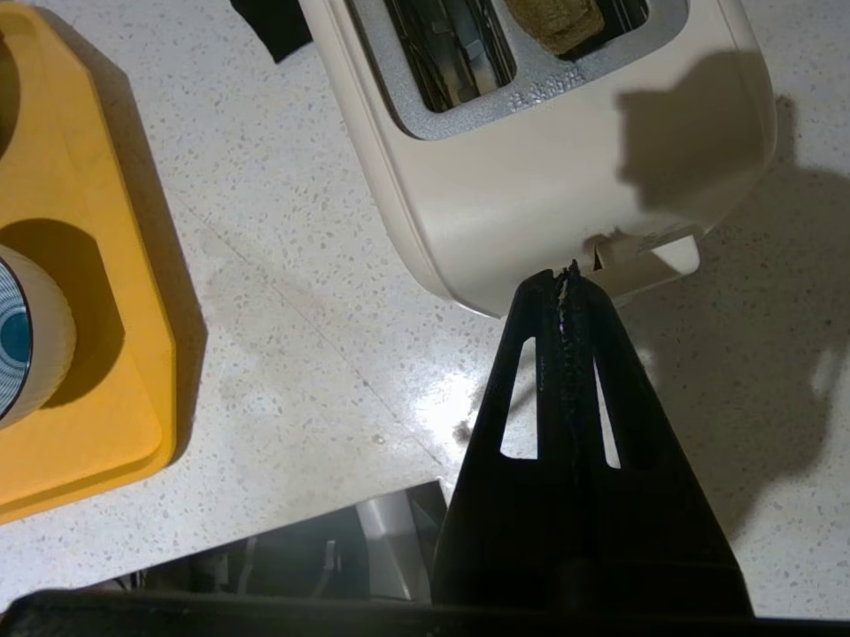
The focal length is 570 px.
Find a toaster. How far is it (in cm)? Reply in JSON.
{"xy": [550, 160], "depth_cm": 17.0}
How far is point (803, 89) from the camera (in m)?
0.324
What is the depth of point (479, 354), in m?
0.346
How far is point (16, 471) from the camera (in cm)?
37.0
